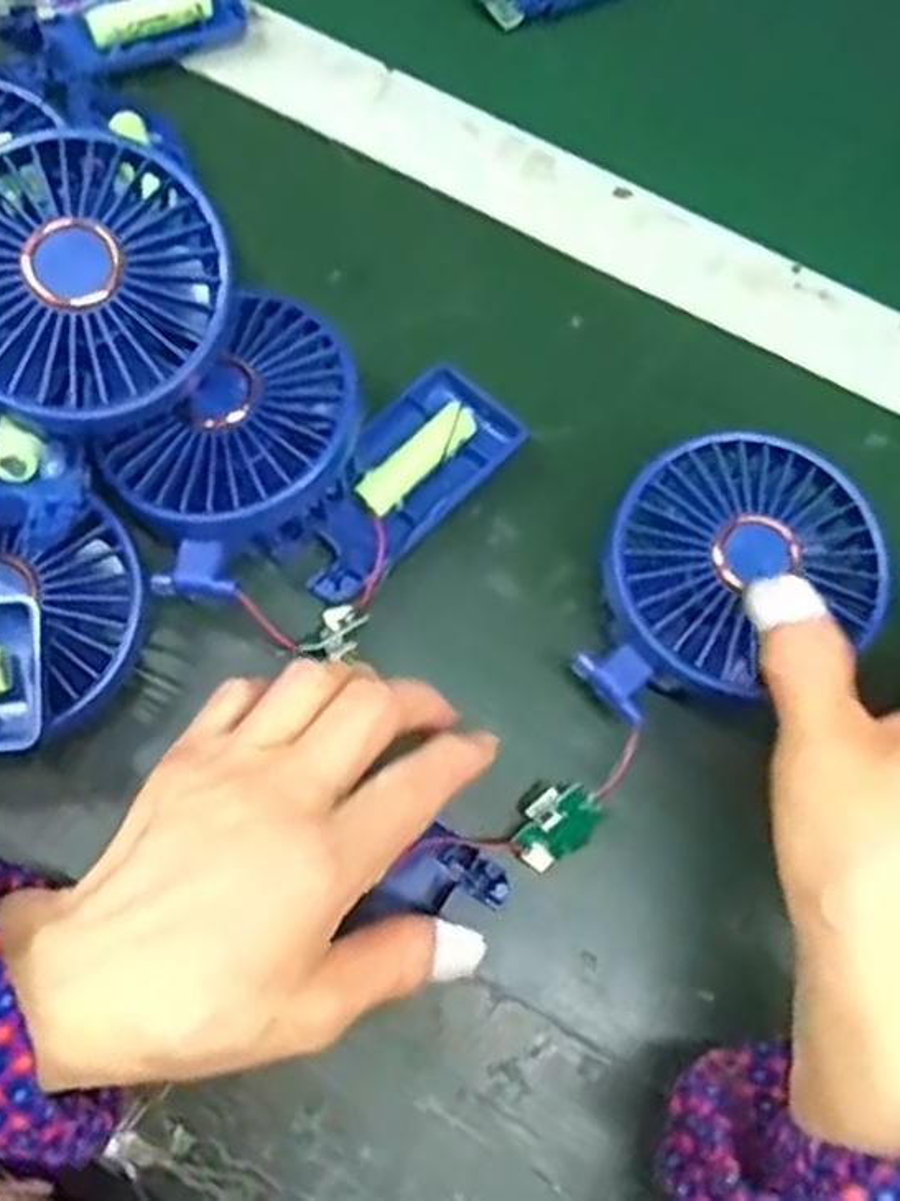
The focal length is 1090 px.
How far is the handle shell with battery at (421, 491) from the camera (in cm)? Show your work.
Edges: (307, 588), (503, 406)
True size ≈ 9.4 cm
Size in the image = √((503 − 307)² + (588 − 406)²) = 267 px
Depth = focal length × true size / size in the image = 1090 × 9.4 / 267 = 38.4 cm
